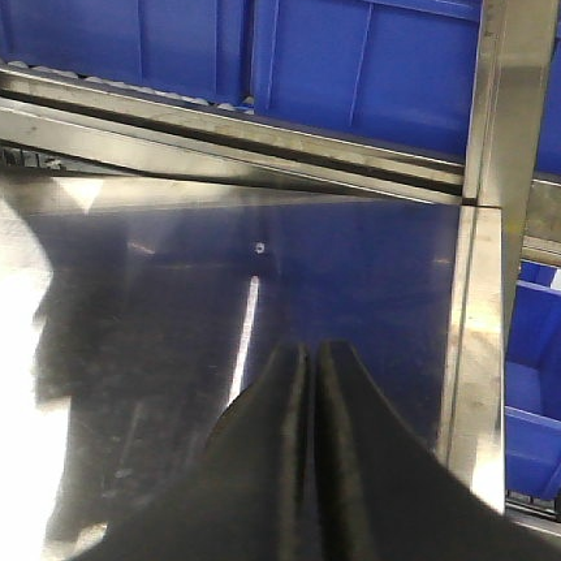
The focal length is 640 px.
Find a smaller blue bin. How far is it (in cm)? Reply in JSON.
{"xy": [555, 435], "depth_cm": 101.6}
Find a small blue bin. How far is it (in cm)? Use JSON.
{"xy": [152, 16], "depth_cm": 77.5}
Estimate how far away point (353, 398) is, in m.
0.09
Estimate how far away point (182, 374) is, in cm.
44.7
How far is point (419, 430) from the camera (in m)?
0.40
